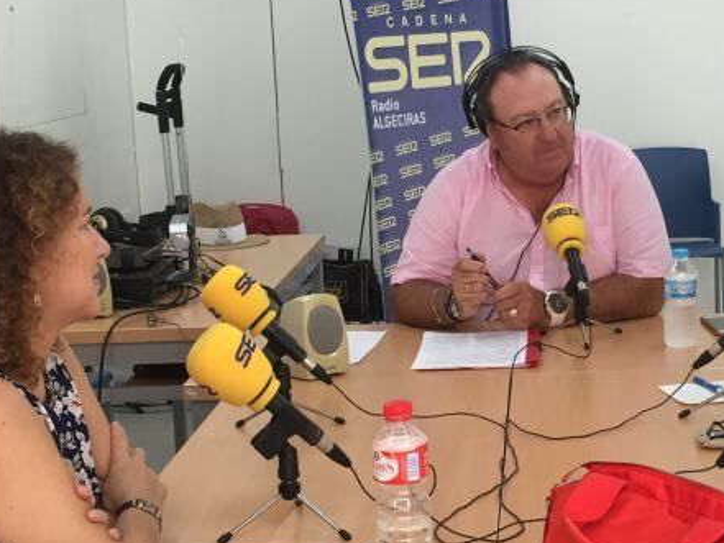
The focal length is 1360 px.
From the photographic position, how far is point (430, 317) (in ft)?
11.3

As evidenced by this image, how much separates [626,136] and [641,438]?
4.17 metres

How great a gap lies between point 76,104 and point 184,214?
1.59 m

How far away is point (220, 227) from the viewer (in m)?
5.04

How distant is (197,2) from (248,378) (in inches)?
187

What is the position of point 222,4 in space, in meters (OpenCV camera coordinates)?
(-0.66, -1.28, 6.53)

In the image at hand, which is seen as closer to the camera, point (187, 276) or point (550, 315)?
point (550, 315)

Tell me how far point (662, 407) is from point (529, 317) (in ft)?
2.39

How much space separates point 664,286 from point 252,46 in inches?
139

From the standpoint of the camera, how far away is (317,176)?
663cm

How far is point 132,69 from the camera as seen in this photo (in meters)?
6.65

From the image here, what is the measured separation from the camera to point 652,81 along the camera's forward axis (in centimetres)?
636

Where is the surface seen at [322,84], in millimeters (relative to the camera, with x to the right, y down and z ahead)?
(-185, -900, 6553)

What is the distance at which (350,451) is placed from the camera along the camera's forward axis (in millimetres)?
2470

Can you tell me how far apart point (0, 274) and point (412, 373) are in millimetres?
1339

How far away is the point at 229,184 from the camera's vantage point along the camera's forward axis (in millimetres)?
6672

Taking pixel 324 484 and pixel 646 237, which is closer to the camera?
pixel 324 484

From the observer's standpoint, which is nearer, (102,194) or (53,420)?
(53,420)

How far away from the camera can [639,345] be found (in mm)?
3132

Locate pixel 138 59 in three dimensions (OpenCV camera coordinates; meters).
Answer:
(-1.07, -1.02, 6.64)

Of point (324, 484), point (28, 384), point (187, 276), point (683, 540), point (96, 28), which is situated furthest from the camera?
point (96, 28)

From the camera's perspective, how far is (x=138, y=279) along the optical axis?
3.94 meters

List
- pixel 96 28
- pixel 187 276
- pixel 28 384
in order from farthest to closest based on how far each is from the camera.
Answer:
pixel 96 28 → pixel 187 276 → pixel 28 384
